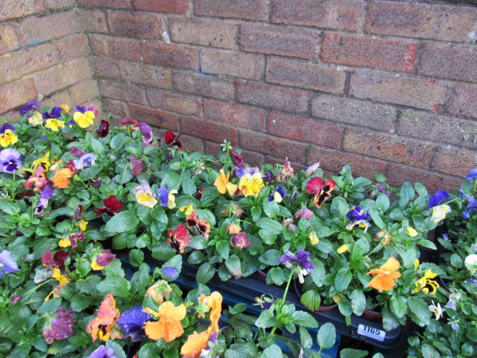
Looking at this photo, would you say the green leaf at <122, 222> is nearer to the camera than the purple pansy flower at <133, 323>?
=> No.
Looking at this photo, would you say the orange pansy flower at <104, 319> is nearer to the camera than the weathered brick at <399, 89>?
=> Yes.
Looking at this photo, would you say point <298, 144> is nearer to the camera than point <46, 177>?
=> No.
